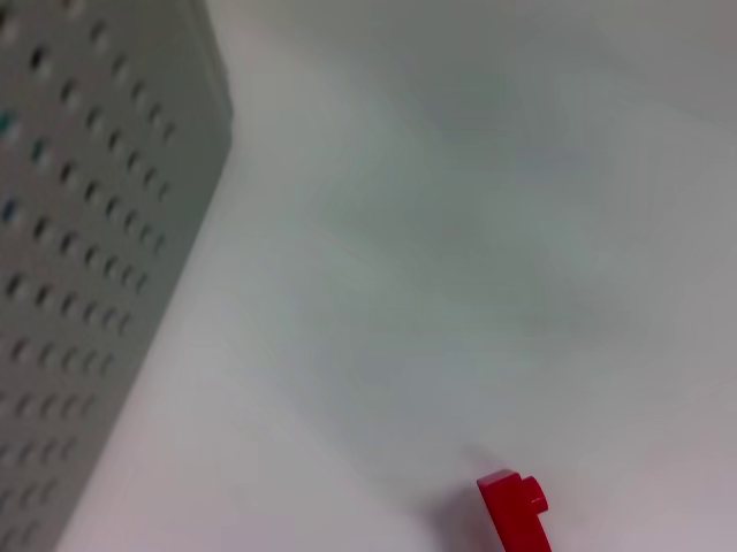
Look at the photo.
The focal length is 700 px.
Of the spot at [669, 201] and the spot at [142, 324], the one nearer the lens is the spot at [142, 324].
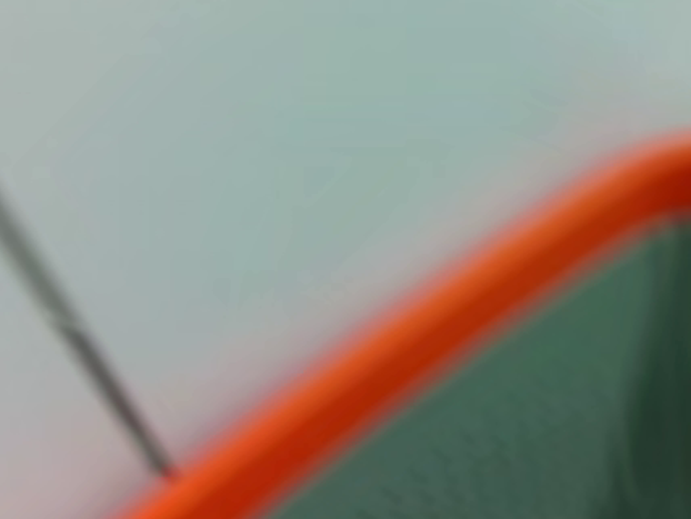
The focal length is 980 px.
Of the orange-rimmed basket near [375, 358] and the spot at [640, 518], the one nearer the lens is the orange-rimmed basket near [375, 358].
